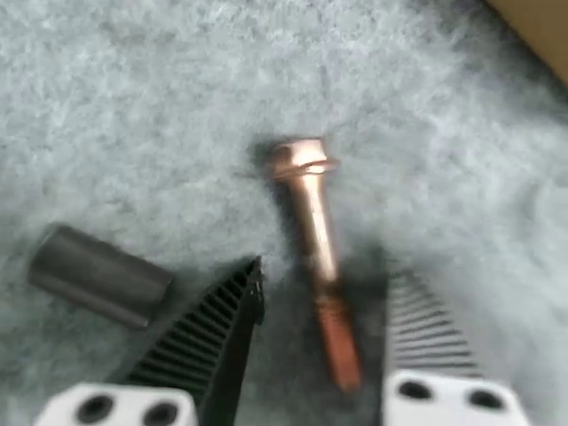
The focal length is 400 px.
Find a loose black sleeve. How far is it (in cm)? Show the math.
Position in the image: (98, 276)
Edges: (38, 250), (160, 304)
Apparent span = sqrt((160 - 38)**2 + (304 - 250)**2) = 133 px
Real span ~ 3.5 cm
Distance from the camera = focal length * real span / apparent span = 400 * 3.5 / 133 = 10.5 cm
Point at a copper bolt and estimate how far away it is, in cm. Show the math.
Position in the image: (312, 240)
Edges: (294, 141), (355, 386)
Apparent span = sqrt((355 - 294)**2 + (386 - 141)**2) = 252 px
Real span ~ 7.3 cm
Distance from the camera = focal length * real span / apparent span = 400 * 7.3 / 252 = 11.6 cm
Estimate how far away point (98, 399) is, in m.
0.074
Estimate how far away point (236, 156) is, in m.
0.118
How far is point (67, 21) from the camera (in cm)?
11.6
